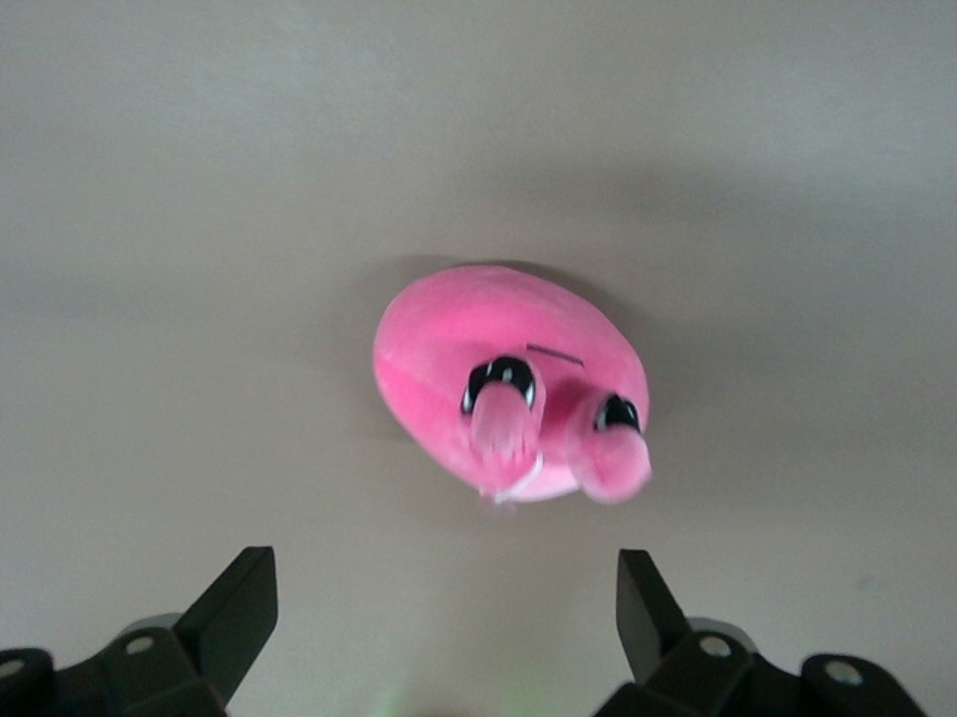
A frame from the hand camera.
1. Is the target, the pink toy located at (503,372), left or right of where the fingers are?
The pink toy located at (503,372)? right.
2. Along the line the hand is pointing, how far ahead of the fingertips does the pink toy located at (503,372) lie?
5.6 inches along the approach axis.
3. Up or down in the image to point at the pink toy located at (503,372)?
It has to go up to point at the pink toy located at (503,372).
